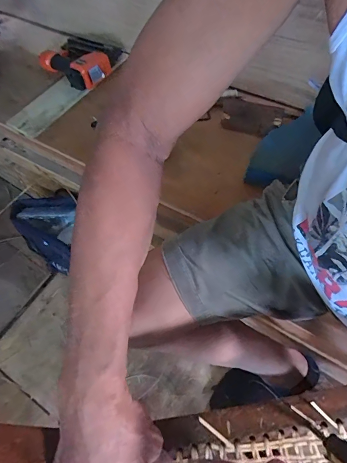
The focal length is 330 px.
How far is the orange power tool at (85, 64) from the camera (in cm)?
84.9
